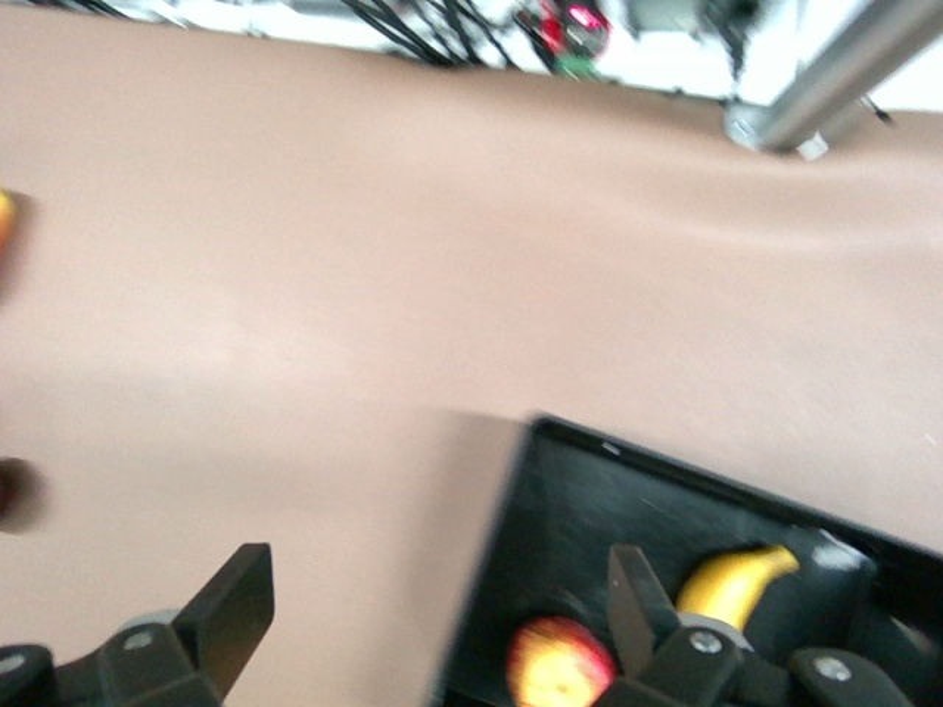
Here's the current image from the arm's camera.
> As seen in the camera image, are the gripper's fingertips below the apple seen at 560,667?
No.
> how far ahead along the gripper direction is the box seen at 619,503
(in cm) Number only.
28.5
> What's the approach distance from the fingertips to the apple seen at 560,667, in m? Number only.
0.208
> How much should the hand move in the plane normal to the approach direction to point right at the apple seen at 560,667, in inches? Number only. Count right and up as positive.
[2.6, -6.5]
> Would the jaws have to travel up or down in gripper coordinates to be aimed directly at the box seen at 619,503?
down
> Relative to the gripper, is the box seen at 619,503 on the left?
No.
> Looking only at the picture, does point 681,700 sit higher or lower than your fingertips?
Lower.
